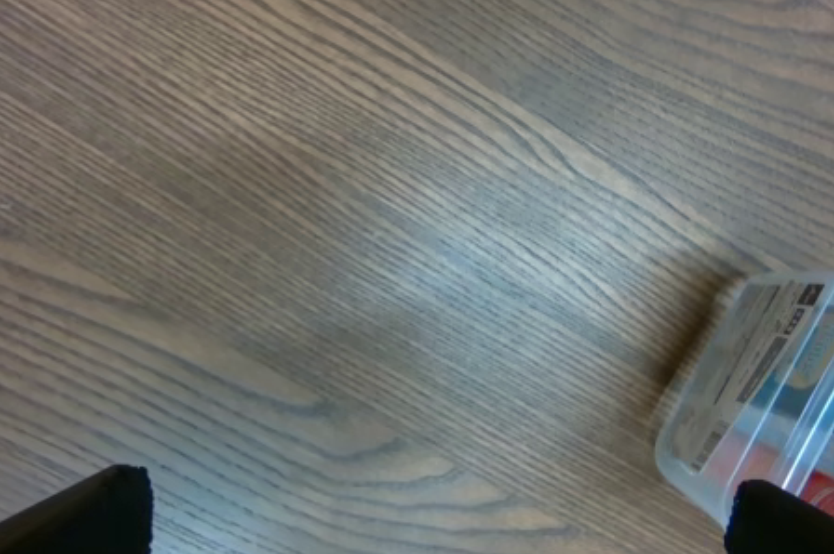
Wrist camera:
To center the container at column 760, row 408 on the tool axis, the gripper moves 4.8 inches right and 2.6 inches down.
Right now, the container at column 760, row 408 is 7.0 inches from the gripper tips.
